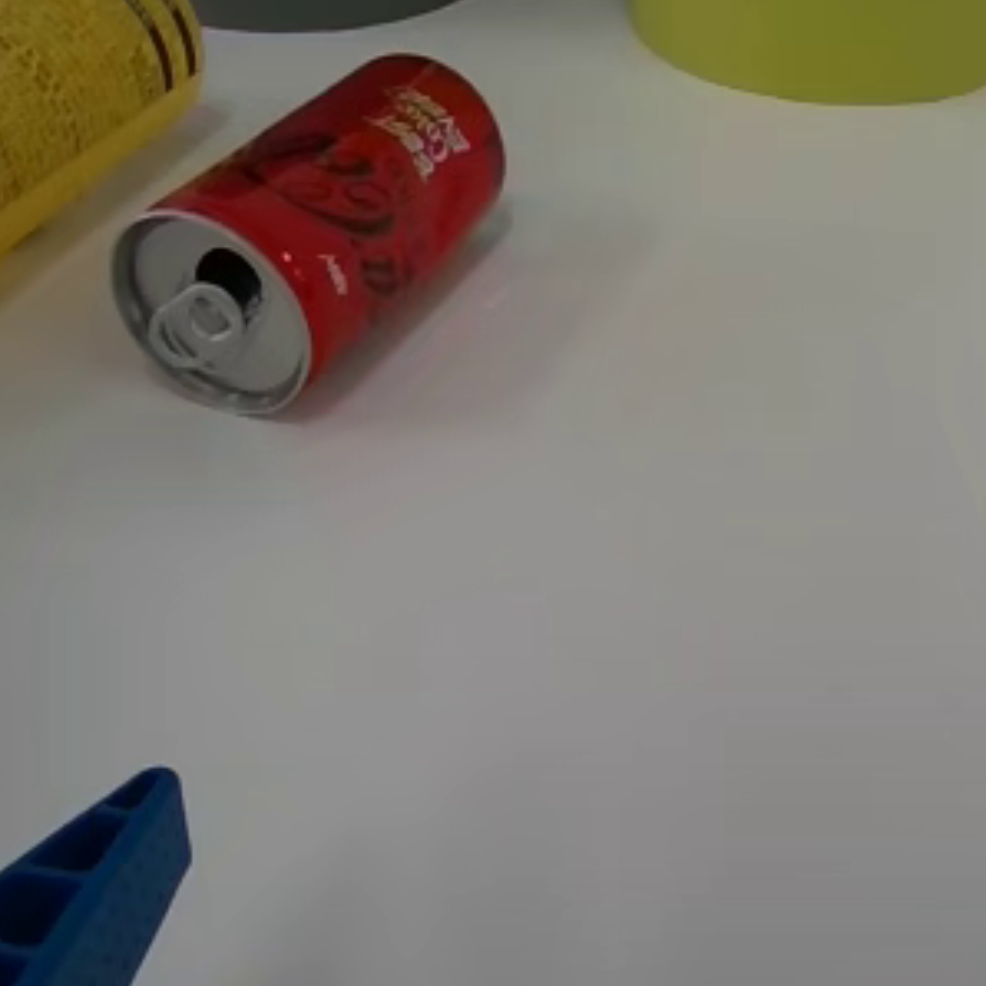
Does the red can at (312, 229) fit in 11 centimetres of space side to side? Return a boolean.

True

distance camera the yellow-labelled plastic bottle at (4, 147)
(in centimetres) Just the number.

32.7

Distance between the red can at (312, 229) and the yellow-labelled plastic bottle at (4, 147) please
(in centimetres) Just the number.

10.0

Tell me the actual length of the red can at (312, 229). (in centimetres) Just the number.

10.8

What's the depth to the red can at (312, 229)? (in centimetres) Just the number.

29.0

